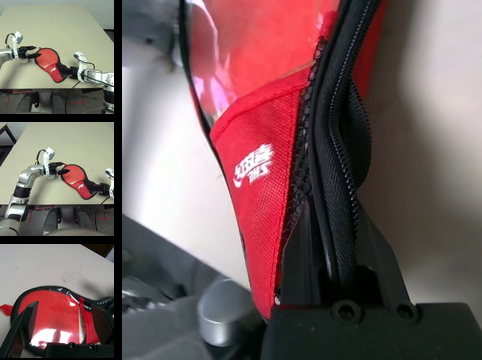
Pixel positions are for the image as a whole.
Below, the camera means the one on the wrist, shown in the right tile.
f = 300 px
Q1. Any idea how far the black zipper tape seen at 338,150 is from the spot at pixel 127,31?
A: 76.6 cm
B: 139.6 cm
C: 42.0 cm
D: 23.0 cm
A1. D

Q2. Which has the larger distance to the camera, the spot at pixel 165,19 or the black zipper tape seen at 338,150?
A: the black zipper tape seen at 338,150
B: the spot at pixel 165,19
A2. B

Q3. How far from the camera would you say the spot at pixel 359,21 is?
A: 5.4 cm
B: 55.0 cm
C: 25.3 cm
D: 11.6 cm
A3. D

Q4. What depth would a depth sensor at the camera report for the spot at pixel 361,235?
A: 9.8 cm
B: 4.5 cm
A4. A

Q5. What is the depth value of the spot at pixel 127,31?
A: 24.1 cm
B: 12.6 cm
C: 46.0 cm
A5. A

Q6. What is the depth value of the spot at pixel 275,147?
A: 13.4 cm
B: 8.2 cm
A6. A

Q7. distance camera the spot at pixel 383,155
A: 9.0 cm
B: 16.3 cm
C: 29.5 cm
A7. B

